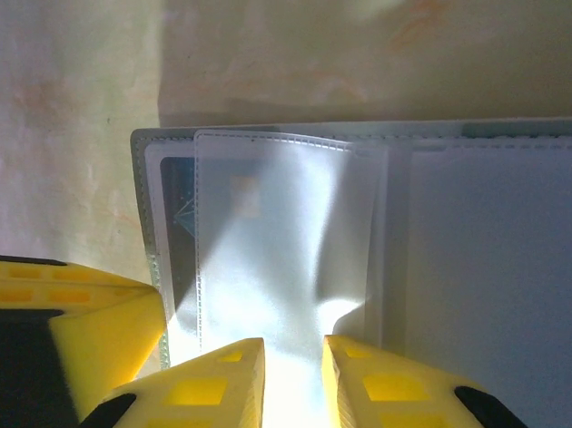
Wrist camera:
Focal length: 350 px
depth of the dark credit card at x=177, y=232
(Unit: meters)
0.11 meters

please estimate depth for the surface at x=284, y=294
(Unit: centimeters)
10 centimeters

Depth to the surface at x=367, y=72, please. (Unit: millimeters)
79 millimeters

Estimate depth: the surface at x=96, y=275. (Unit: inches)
5 inches

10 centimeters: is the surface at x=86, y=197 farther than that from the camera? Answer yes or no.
Yes

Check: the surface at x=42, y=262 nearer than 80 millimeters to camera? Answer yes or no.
No

